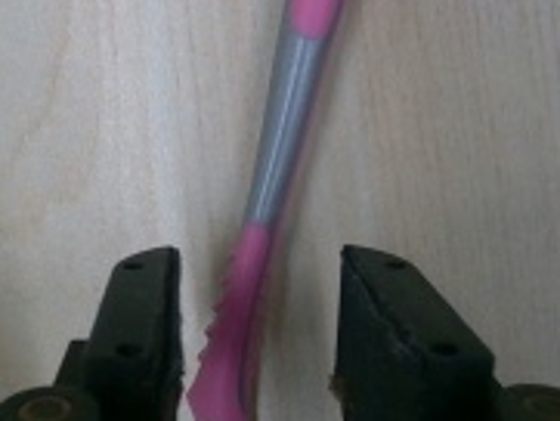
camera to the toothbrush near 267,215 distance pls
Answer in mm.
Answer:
Somewhere near 118 mm.
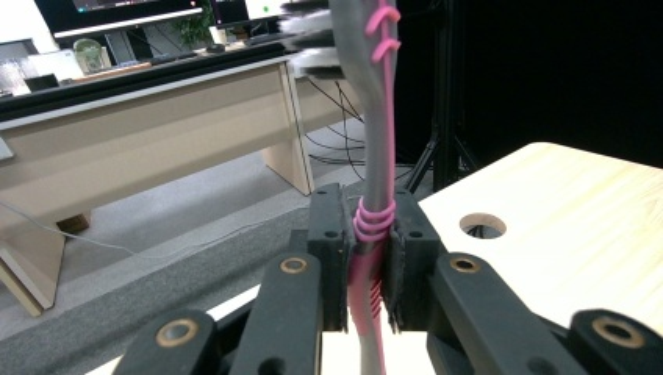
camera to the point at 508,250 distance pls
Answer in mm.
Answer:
Somewhere near 345 mm.
